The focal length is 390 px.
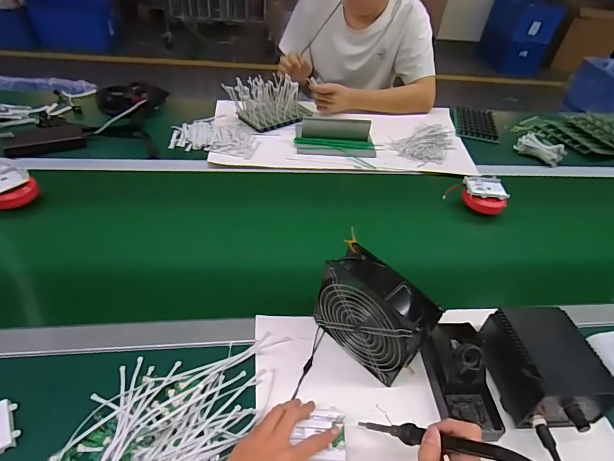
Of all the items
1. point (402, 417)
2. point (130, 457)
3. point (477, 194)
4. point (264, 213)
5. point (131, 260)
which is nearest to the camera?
point (130, 457)

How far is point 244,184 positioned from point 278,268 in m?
0.26

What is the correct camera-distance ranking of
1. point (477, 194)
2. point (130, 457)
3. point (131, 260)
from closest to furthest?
point (130, 457) → point (477, 194) → point (131, 260)

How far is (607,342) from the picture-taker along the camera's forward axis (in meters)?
0.60

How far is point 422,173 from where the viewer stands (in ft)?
3.11

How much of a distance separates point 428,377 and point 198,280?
0.66 metres

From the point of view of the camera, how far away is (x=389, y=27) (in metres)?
1.14

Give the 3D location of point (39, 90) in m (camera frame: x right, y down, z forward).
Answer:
(-0.937, -0.487, 1.389)

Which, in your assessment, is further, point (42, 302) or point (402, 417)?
point (42, 302)

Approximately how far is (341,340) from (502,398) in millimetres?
231

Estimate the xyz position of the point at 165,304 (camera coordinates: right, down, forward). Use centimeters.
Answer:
(-36.6, 19.1, 99.7)

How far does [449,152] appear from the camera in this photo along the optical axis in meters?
1.02

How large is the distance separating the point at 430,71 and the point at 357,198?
45.7cm

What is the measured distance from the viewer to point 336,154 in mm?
950

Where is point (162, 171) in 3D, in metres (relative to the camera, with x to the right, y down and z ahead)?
(-0.320, -0.129, 0.871)

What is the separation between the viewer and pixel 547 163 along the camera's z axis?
997 mm

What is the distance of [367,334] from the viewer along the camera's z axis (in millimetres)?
505

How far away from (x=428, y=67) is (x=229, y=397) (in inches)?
41.61

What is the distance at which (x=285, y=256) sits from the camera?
1084 millimetres

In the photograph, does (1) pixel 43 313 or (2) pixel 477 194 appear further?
(1) pixel 43 313

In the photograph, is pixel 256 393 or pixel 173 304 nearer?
pixel 256 393

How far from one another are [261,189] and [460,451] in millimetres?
763

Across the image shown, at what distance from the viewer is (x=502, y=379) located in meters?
0.53
